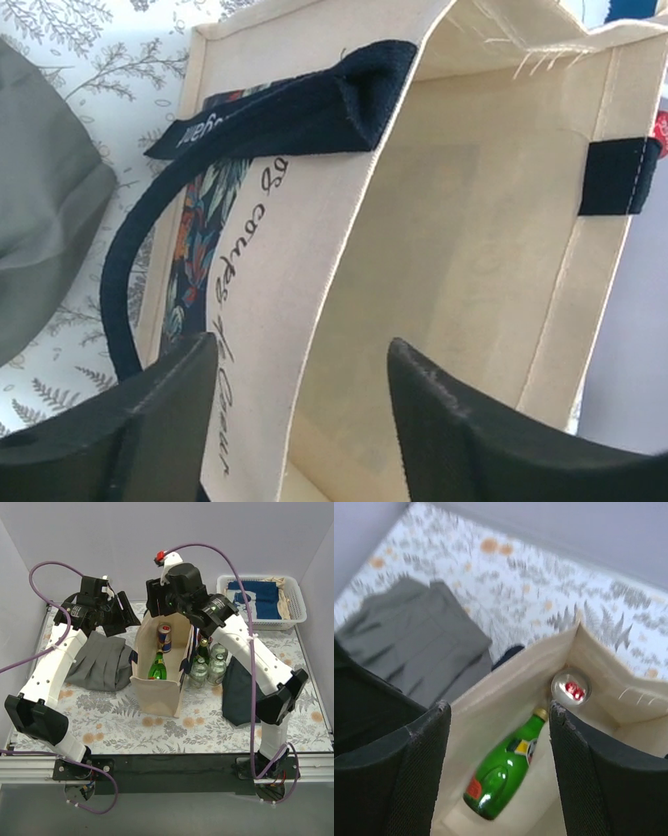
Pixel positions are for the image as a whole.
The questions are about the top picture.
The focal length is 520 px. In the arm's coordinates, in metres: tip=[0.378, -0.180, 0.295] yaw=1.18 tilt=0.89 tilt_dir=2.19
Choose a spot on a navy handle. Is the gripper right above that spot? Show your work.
Navy handle: pixel (274, 115)
Where the gripper would land: (96, 256)
Error right in the picture ≈ 0.026 m
Error up in the picture ≈ 0.073 m
Picture right, in the arm's axes = (cos(yaw), sin(yaw)) = (cos(1.18), sin(1.18)) = (0.381, 0.925)
Picture up, in the arm's axes = (-sin(yaw), cos(yaw)) = (-0.925, 0.381)
Move = error right * picture right + error up * picture up = 0.026 * (0.381, 0.925) + 0.073 * (-0.925, 0.381) = (-0.058, 0.052) m
Goal = tip + move = (0.378, -0.180) + (-0.058, 0.052) = (0.320, -0.128) m
Distance to move = sqrt((-0.058)^2 + 0.052^2) = 0.078 m
Lined up (within 0.02 m)? 0.078 >= 0.02, so no
